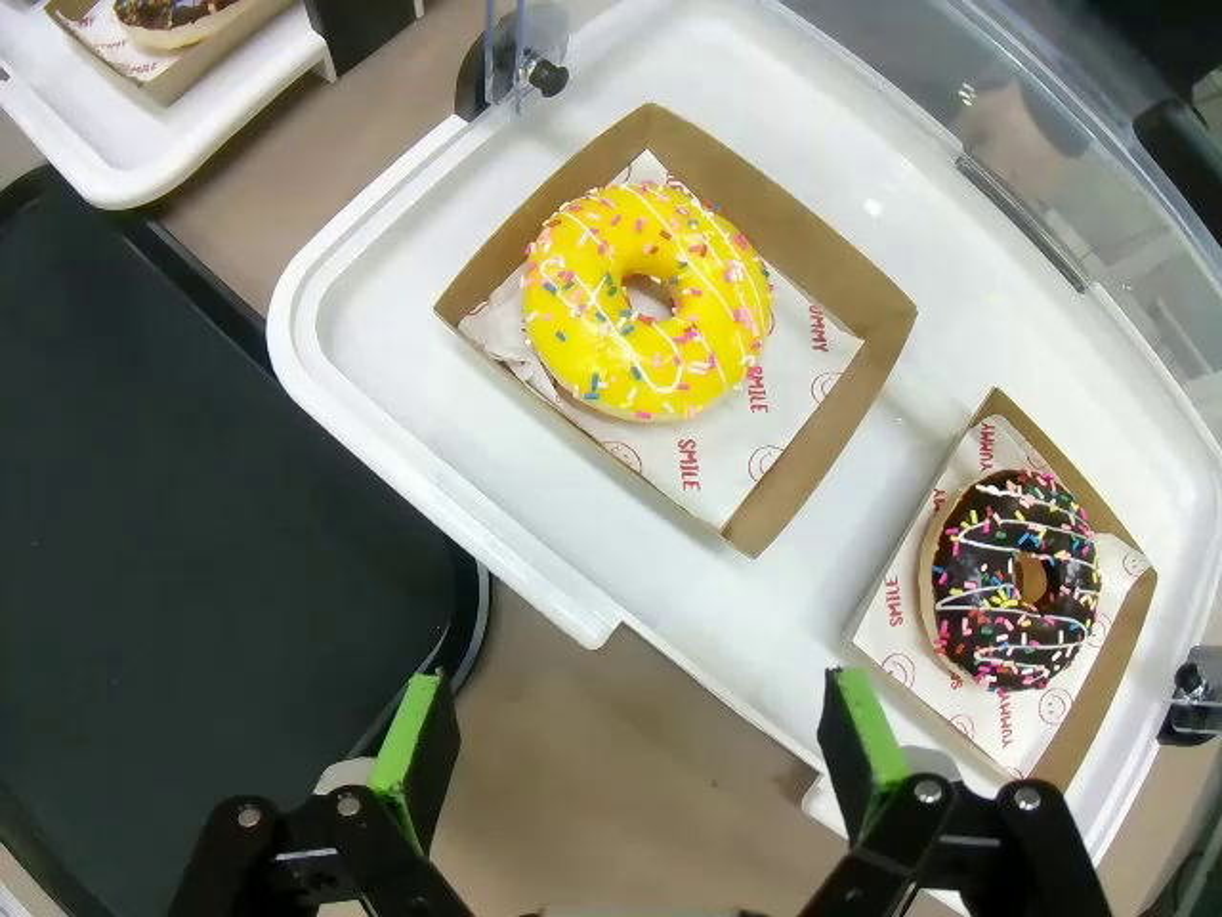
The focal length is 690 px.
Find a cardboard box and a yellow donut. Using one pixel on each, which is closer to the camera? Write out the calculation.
Cardboard box: at (787, 234), depth: about 26.6 cm
Yellow donut: at (638, 367), depth: about 23.0 cm
Comparison: 23.0 < 26.6
Closer to the camera: yellow donut
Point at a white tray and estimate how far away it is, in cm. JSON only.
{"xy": [363, 354], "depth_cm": 24.5}
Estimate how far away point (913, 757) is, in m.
0.10
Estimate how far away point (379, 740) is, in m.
0.23
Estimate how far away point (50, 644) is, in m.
0.22
